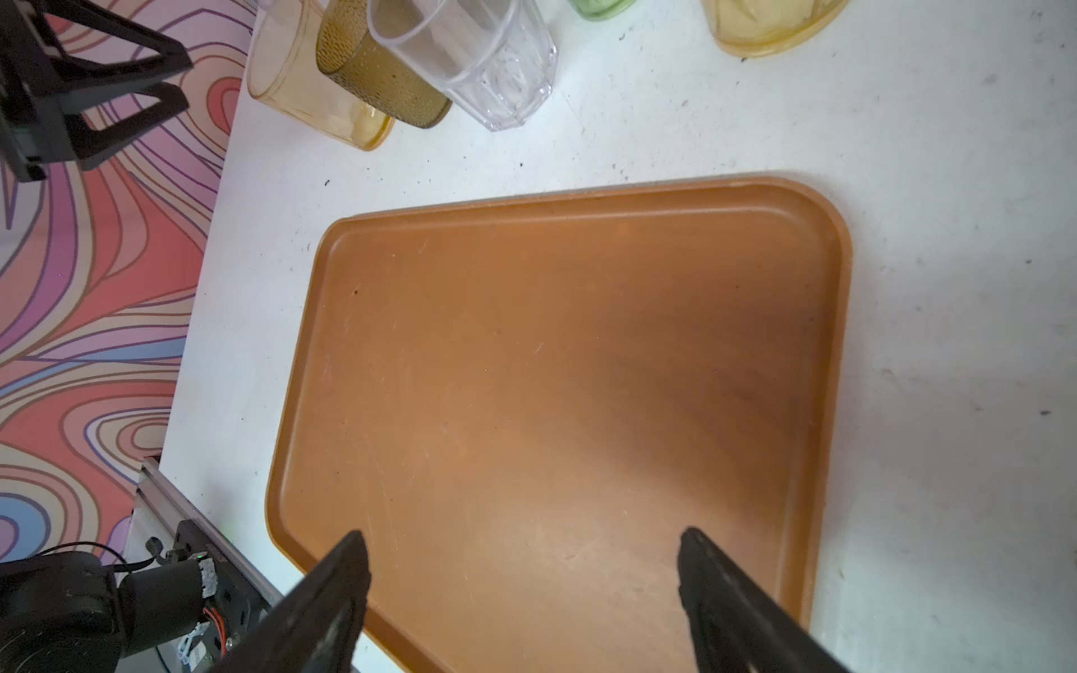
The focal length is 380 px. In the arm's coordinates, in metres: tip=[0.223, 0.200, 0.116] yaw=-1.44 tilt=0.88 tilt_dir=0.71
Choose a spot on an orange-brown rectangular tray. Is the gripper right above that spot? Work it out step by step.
Orange-brown rectangular tray: pixel (562, 386)
Where the gripper would land: (633, 493)
Offset right in the image ≈ -0.034 m
Offset up in the image ≈ 0.049 m
Image right, in the arm's axes = (cos(yaw), sin(yaw)) = (cos(-1.44), sin(-1.44)) = (0.130, -0.991)
Image up, in the arm's axes = (-sin(yaw), cos(yaw)) = (0.991, 0.130)
Move = offset right × image right + offset up × image up = -0.034 × (0.130, -0.991) + 0.049 × (0.991, 0.130) = (0.044, 0.040) m
Target = tip + move = (0.223, 0.200) + (0.044, 0.040) = (0.267, 0.240) m
Distance to move = √(0.044² + 0.040²) = 0.059 m
Lined up (within 0.02 m)? 0.059 ≥ 0.02, so no
